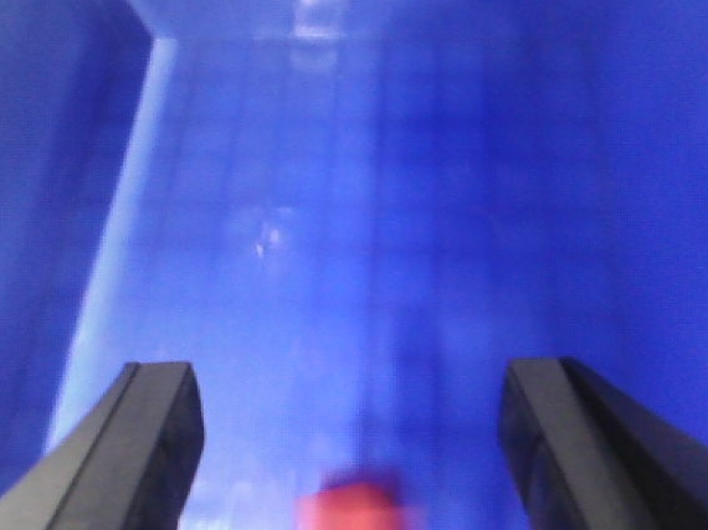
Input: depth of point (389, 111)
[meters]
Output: 0.395
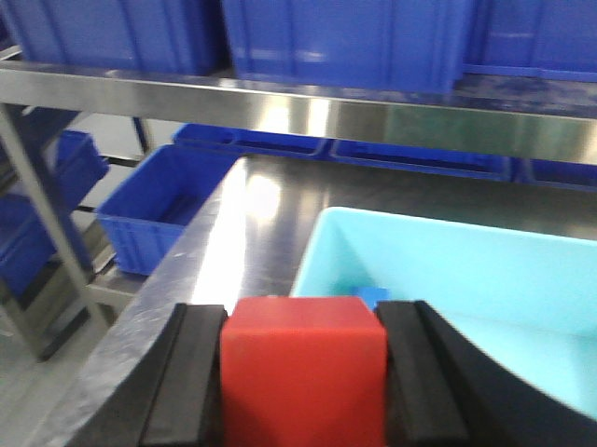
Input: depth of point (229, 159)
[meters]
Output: 1.194
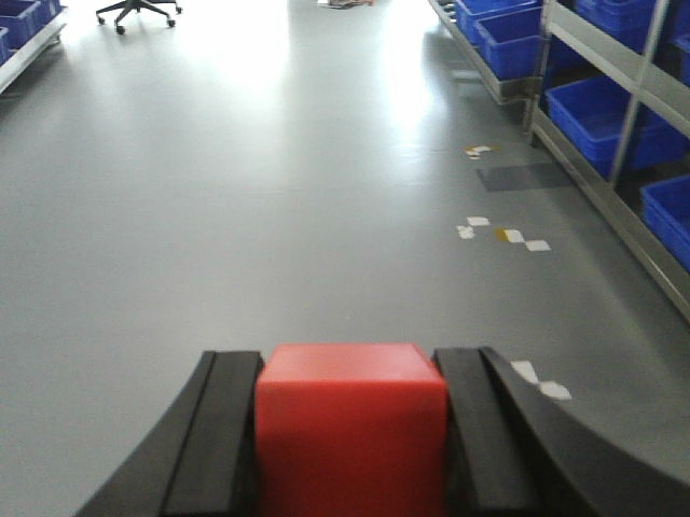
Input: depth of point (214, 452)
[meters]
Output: 0.084
